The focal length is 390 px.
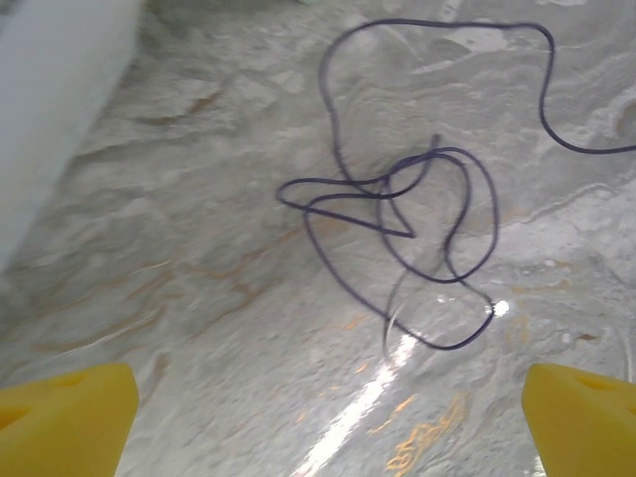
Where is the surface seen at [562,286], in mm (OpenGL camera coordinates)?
(130, -26, -209)

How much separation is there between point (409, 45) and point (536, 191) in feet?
0.339

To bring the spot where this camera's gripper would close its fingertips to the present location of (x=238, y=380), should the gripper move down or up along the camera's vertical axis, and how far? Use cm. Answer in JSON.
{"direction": "down", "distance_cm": 2.7}

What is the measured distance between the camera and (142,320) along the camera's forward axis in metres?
0.165

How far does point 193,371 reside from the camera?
0.168 metres

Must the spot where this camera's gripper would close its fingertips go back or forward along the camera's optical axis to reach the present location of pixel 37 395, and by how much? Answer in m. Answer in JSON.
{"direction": "back", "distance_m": 0.020}

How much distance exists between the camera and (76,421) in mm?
73

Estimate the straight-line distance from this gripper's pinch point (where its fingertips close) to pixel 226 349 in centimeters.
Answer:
9.1

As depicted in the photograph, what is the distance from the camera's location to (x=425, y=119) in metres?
0.200

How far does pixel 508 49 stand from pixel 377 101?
0.282 feet

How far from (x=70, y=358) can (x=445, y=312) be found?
16.9cm

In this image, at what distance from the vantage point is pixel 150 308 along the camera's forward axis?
16.6 cm

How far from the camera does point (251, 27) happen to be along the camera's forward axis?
7.31 inches

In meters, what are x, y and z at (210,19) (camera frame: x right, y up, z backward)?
(-0.053, 0.103, -0.182)

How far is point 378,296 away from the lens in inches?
7.37

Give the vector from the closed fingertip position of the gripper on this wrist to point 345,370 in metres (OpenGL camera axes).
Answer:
(0.009, -0.026, -0.088)

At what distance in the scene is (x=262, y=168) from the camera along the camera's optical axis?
18.1 cm

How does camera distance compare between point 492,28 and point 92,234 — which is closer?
point 92,234

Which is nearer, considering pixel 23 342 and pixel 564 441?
pixel 564 441

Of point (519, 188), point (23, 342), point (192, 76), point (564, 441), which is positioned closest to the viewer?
point (564, 441)

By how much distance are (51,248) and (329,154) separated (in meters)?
0.127

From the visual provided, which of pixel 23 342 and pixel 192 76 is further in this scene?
pixel 192 76

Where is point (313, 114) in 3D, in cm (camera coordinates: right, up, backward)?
(-0.5, 6.0, -18.8)

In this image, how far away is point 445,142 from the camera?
201mm

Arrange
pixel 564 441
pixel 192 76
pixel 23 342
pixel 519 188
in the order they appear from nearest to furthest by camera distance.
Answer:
1. pixel 564 441
2. pixel 23 342
3. pixel 192 76
4. pixel 519 188

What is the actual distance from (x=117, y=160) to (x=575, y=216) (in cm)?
23.5
